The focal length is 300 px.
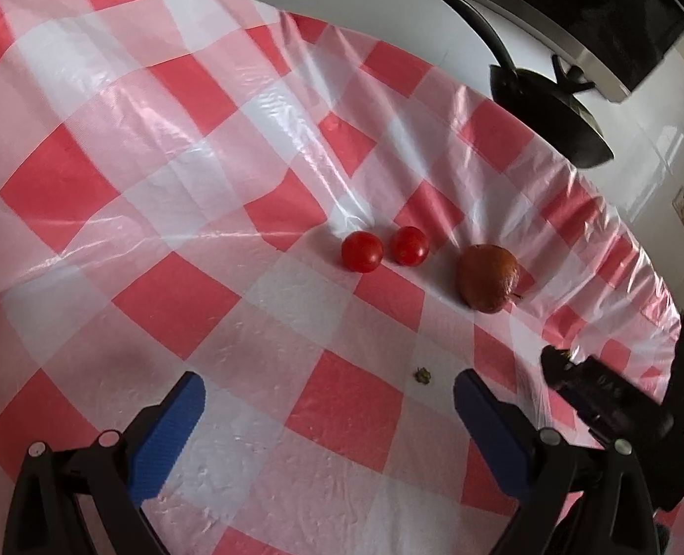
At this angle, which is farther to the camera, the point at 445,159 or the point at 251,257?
the point at 445,159

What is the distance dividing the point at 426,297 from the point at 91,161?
0.843 feet

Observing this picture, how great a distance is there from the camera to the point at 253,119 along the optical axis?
18.1 cm

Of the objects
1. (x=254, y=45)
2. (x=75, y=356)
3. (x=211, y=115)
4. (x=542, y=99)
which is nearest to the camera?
(x=75, y=356)

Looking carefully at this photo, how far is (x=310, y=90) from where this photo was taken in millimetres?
246

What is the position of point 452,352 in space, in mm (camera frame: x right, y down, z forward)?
(85, 57, 218)

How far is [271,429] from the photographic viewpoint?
125 millimetres

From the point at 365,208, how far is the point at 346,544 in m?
0.261

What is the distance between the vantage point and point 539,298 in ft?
0.953

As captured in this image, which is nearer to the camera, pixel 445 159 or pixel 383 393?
pixel 383 393

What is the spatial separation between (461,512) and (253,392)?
138 millimetres

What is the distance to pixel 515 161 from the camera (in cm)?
23.3

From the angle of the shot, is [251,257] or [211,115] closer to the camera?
[211,115]

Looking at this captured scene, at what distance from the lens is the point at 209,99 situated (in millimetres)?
147

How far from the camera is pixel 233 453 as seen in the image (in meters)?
0.109

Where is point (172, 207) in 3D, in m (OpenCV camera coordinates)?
(-0.099, -0.042, 0.155)

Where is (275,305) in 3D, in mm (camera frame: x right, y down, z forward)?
(-40, 17, 179)

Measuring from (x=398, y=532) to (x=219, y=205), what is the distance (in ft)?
0.692

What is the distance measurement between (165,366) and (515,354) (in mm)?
289

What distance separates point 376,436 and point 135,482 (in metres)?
0.122

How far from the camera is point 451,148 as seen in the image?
9.88 inches

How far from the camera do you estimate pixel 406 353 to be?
7.75 inches

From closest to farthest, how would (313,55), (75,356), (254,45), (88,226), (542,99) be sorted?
(75,356)
(88,226)
(254,45)
(313,55)
(542,99)
